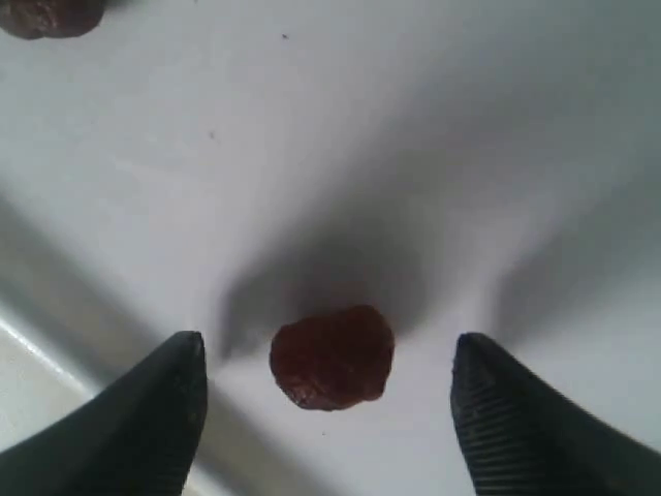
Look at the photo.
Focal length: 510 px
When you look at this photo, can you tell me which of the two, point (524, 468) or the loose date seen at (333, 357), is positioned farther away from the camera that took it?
The loose date seen at (333, 357) is farther.
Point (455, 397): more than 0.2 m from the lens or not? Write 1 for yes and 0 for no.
0
